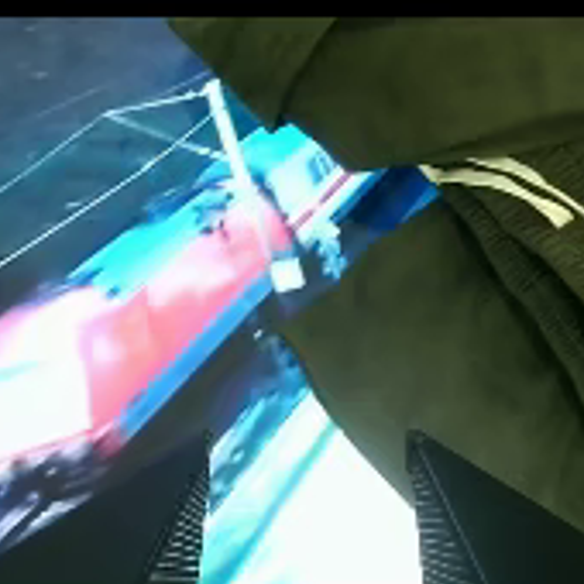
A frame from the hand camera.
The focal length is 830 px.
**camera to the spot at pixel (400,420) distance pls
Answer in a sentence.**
The distance from the camera to the spot at pixel (400,420) is 41.8 centimeters.

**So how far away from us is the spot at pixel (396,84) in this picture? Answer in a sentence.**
In this image, the depth of the spot at pixel (396,84) is roughly 41.5 centimeters.

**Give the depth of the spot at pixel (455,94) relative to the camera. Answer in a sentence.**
The spot at pixel (455,94) appears at a camera distance of 41.5 centimeters.

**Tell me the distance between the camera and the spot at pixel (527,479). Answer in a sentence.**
The spot at pixel (527,479) sits 42.0 centimeters from the camera.

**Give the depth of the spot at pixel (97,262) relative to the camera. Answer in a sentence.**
The depth at the spot at pixel (97,262) is 44.1 centimeters.

